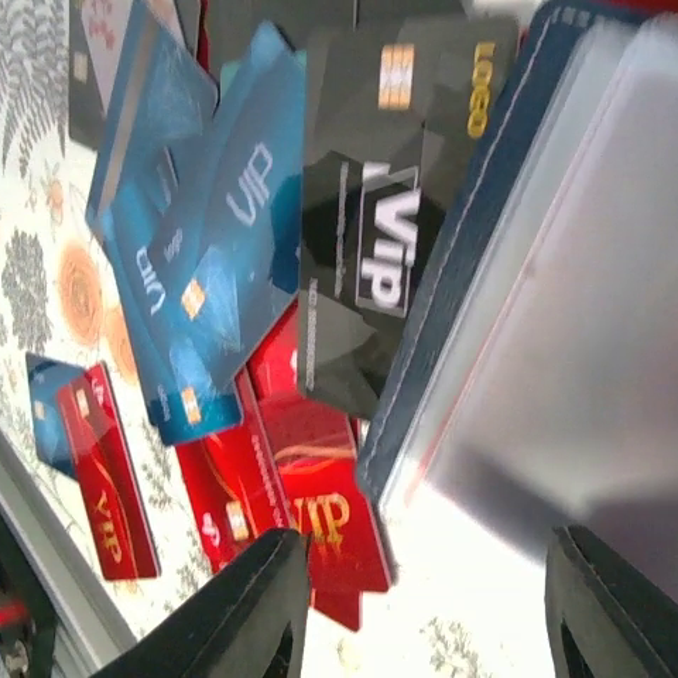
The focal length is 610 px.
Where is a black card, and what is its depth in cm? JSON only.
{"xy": [404, 76], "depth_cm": 12.1}
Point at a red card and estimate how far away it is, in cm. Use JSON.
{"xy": [100, 459], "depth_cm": 24.7}
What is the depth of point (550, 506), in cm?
9.7
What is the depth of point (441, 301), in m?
0.111
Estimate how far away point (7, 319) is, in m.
0.298
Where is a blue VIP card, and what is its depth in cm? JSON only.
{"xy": [51, 373], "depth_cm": 26.9}
